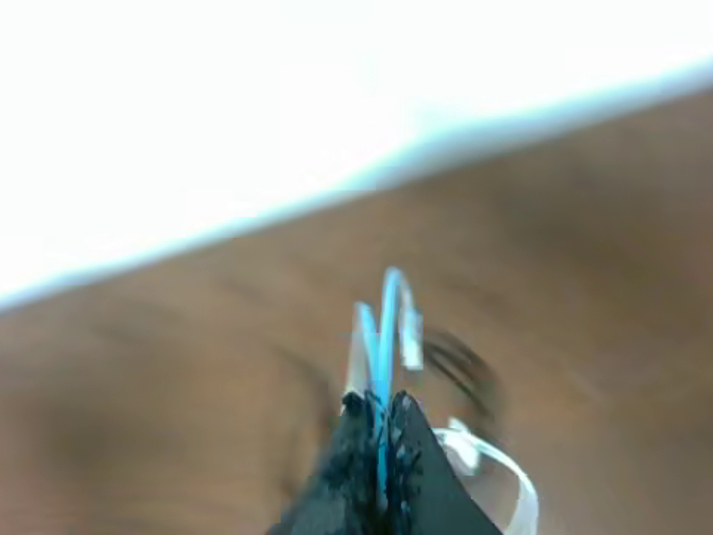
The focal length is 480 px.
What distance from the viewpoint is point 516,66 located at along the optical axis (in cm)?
48.5

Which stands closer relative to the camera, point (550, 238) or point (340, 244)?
point (550, 238)

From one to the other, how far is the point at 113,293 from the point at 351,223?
1.190ft

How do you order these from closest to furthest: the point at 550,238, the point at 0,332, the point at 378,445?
the point at 378,445
the point at 550,238
the point at 0,332

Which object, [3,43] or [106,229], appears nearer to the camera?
[3,43]

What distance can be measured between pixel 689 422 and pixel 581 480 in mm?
110

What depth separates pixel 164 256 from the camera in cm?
69.5

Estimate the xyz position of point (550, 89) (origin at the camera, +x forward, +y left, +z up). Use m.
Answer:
(0.518, -0.213, 0.195)

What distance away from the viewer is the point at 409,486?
0.06m

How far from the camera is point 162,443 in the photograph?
1.885 ft

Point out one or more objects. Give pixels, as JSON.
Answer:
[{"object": "white cable", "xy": [383, 320]}]

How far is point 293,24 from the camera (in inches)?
16.22

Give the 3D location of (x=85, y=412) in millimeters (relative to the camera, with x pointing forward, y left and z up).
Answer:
(628, 348, -186)

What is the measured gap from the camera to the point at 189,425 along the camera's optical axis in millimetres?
573

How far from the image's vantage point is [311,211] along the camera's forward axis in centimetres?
65.2

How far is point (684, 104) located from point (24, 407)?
36.42 inches

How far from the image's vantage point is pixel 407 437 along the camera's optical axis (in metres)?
0.08

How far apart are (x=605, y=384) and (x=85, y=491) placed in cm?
59.5
